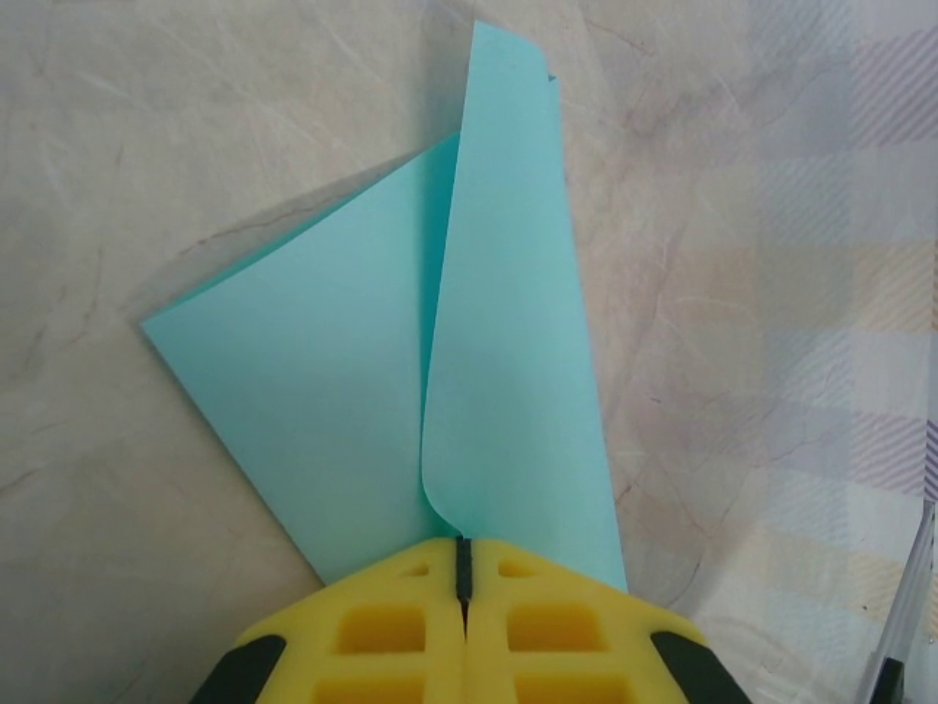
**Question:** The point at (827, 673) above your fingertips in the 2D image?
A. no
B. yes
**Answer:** A. no

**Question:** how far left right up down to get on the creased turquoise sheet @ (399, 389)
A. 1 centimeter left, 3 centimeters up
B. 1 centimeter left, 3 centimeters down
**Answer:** A. 1 centimeter left, 3 centimeters up

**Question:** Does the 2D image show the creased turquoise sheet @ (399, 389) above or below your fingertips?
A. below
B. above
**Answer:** B. above

